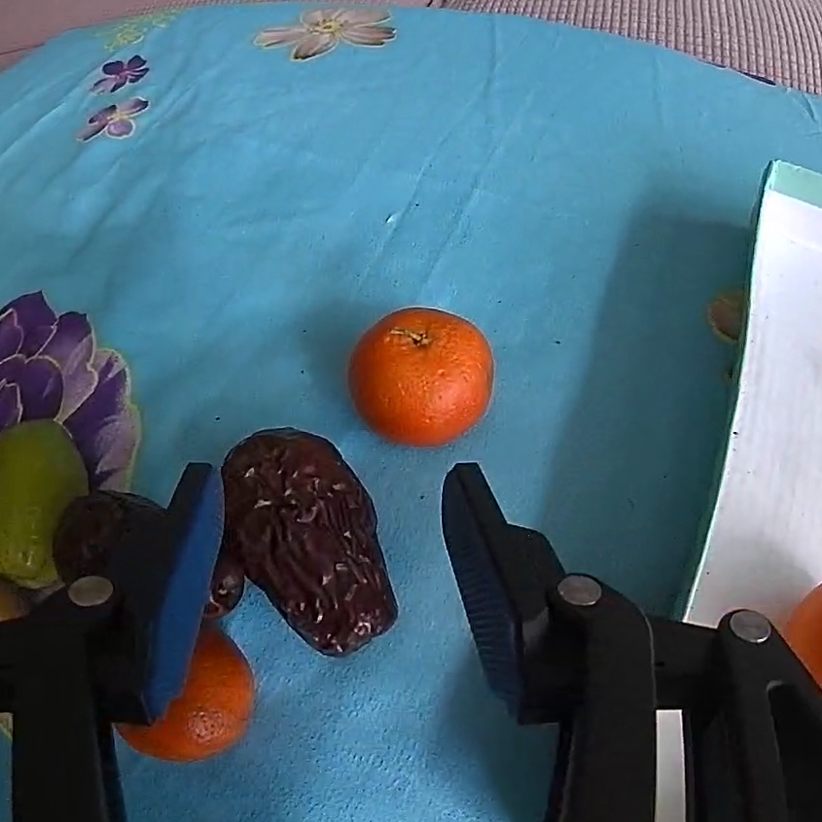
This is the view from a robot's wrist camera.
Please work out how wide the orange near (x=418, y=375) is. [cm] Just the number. 3.8
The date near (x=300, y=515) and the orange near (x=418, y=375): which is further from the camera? orange
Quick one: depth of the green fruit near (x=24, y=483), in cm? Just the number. 14.5
